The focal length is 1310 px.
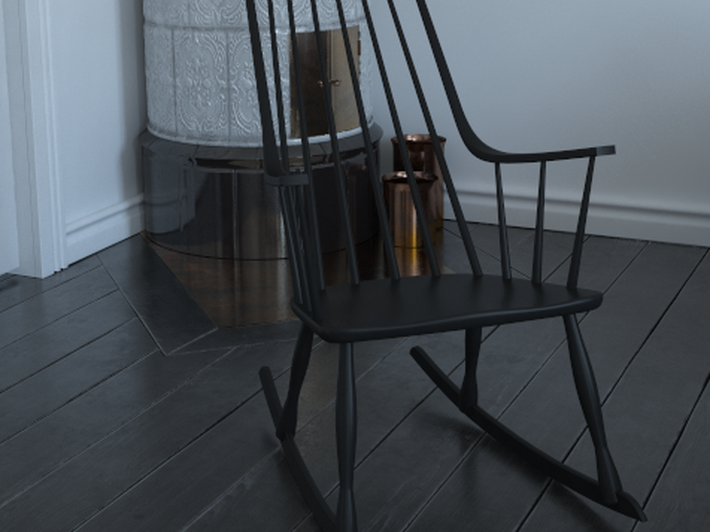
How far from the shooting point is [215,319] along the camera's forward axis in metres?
3.36

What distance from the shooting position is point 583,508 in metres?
2.42

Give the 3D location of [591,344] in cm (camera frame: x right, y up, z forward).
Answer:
(56, -18, 321)

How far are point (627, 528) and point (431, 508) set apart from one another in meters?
0.33

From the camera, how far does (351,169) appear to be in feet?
12.9

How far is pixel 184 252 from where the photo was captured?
394cm

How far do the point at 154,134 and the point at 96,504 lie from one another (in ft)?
5.81

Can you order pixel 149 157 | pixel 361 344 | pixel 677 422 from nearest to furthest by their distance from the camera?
1. pixel 677 422
2. pixel 361 344
3. pixel 149 157

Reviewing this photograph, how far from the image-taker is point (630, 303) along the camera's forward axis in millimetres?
3502

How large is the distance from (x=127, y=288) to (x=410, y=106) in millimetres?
1188

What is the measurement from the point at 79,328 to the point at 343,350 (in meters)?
1.29

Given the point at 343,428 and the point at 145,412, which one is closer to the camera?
the point at 343,428

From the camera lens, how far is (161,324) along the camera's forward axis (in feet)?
10.9

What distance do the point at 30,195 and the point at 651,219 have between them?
184 centimetres

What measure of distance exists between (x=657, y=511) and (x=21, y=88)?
2.06m

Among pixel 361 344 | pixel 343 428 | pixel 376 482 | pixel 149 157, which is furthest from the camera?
pixel 149 157

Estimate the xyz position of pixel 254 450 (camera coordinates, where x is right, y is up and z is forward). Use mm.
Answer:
(-201, -364, 2631)

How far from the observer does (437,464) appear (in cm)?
258

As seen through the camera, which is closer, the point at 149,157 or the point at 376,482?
the point at 376,482

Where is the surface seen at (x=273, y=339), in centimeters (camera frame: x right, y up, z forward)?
(-20, -18, 324)

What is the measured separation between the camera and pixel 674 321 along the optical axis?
133 inches

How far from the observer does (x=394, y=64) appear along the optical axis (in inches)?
167

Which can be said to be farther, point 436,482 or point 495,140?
point 495,140
